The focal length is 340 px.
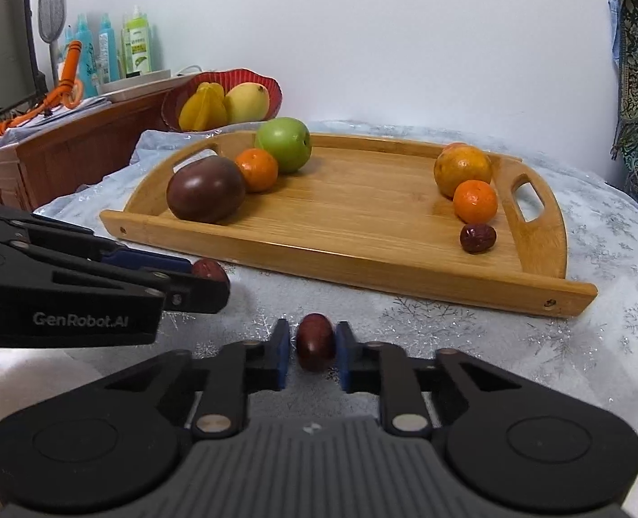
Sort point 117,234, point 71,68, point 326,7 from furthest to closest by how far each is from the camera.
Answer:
point 326,7 → point 71,68 → point 117,234

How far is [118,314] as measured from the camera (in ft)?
0.299

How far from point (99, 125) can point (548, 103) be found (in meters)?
0.832

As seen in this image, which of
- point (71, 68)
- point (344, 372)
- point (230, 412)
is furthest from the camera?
point (71, 68)

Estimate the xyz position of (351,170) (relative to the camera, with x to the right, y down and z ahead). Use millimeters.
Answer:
(34, -93, 343)

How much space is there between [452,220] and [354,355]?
7.39 inches

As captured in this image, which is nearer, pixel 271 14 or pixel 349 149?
pixel 349 149

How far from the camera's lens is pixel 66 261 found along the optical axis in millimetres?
92

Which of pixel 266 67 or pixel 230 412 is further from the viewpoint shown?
pixel 266 67

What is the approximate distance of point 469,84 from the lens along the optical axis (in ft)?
1.829

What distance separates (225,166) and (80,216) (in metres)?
0.224

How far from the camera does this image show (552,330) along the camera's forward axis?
0.166 meters

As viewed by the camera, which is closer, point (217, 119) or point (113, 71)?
point (217, 119)

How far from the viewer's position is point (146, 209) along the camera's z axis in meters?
0.269

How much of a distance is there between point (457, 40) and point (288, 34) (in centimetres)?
35.9

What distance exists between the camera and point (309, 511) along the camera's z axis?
38 millimetres

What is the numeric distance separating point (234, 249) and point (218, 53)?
0.705 metres

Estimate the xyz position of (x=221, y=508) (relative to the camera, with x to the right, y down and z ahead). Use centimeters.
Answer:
(-1.4, 3.6, 3.7)

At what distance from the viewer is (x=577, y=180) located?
0.391 metres

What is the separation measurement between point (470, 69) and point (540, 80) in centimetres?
15.3

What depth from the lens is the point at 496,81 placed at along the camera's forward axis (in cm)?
53.3

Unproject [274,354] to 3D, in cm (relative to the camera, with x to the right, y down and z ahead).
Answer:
(-1.4, 3.0, 10.2)

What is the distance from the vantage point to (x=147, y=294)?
10.2 centimetres
